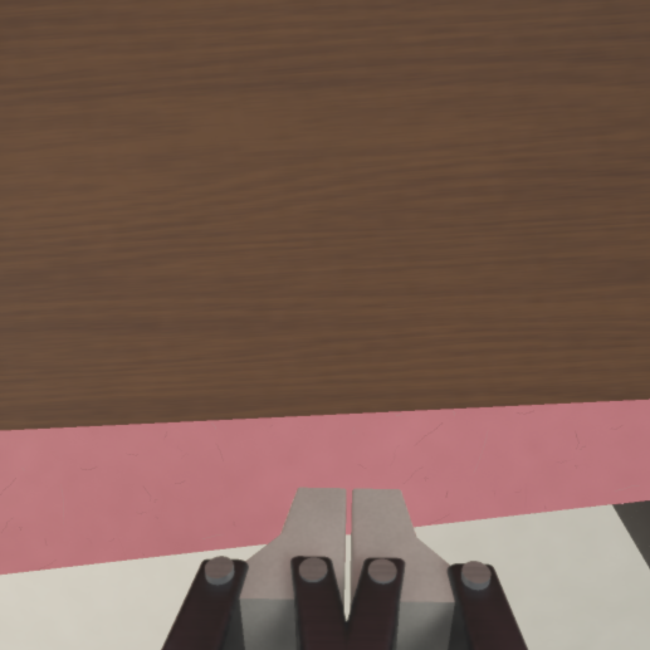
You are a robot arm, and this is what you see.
- Is the robot's tool lined up with point (431, 337), allowing 1 centimeter of error?
Options: Yes | No
- No
- left/right distance from the fingertips to point (501, 445)
Options: 6 centimeters left | 6 centimeters right
- 6 centimeters right
- Is point (191, 441) inside 25 centimeters of the manipulator's finger tips?
Options: No | Yes
- Yes
- Is the gripper going to be short of point (431, 337) even after moving 3 centimeters in the direction it points?
Options: Yes | No
- Yes
- What advance is still needed to bring the fingertips level with point (501, 445)?
Options: 12 centimeters | 9 centimeters
- 9 centimeters
